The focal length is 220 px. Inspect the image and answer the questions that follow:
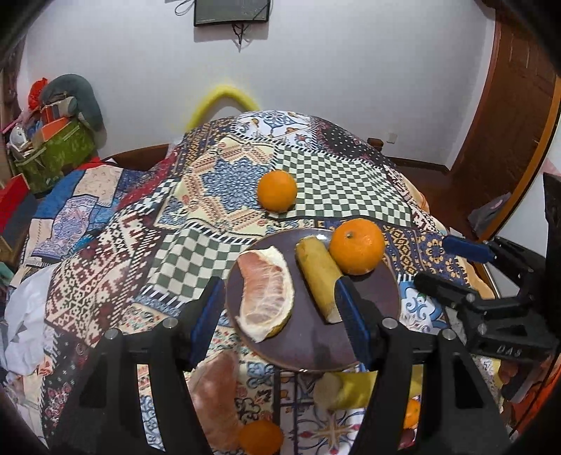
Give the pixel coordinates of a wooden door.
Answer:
(508, 104)

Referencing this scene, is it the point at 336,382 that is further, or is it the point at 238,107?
the point at 238,107

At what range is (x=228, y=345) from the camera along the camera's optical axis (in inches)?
7.16

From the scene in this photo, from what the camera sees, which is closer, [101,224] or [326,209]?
[326,209]

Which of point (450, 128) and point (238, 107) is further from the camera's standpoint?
point (450, 128)

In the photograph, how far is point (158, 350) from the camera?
0.185 ft

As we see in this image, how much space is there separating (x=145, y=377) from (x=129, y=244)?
0.554 feet

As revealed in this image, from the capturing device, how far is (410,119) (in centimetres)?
133.8

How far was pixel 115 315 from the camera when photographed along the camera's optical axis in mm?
170

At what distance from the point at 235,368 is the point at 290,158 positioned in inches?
15.06

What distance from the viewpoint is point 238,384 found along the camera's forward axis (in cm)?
15.4

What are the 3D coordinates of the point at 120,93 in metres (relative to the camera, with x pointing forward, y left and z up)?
(0.864, 1.005, 0.827)

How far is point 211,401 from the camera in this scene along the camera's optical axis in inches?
4.96

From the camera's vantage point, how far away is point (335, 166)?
44.0 cm

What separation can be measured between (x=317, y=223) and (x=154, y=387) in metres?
0.300

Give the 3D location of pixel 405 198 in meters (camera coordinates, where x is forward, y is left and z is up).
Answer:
(0.403, -0.265, 0.058)

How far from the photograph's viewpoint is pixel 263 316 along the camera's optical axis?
0.612 ft

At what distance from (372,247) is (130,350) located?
0.227 m
